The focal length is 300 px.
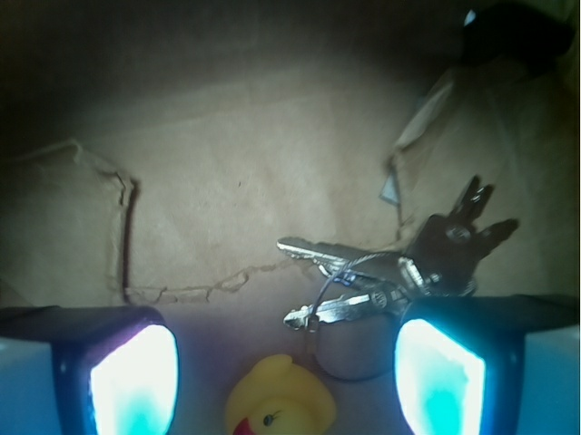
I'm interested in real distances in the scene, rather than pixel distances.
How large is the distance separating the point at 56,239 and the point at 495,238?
0.165 m

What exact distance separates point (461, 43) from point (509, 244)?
0.083m

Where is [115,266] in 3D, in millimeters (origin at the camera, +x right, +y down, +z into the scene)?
(-56, 16, 103)

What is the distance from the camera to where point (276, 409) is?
8.4cm

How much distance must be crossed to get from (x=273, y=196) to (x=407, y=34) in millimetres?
85

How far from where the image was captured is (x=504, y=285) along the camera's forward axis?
0.112 m

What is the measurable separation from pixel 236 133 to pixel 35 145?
75 millimetres

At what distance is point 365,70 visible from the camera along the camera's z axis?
11.9 centimetres

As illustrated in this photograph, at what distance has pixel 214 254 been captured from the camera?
0.353ft

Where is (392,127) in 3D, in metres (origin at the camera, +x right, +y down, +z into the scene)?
(0.047, -0.038, 0.118)

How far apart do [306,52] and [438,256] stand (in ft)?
0.308

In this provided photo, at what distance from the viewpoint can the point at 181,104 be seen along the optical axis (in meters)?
0.112

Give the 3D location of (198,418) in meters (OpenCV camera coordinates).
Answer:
(-0.026, 0.067, 0.098)

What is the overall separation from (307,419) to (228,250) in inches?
2.34

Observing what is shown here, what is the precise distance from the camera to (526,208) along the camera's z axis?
0.114 metres

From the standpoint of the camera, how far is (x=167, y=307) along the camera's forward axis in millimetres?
103

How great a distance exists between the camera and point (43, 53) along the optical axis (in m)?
0.092

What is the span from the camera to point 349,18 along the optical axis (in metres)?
0.113
